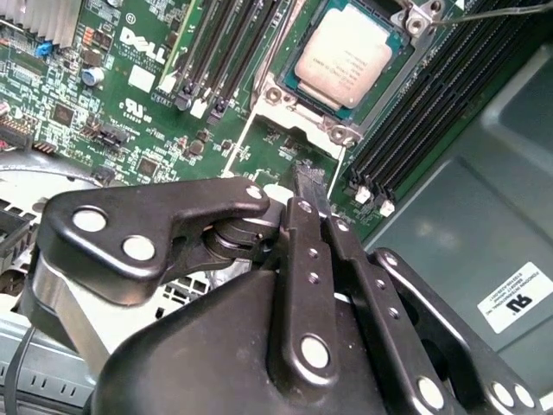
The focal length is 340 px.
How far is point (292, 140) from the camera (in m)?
0.22
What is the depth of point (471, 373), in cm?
8.5
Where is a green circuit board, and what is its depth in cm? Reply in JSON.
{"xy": [164, 113], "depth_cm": 21.1}
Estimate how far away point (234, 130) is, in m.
0.22
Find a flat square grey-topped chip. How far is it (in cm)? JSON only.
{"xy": [349, 60], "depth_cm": 18.5}
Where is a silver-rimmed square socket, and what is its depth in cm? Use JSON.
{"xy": [279, 97], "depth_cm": 19.8}
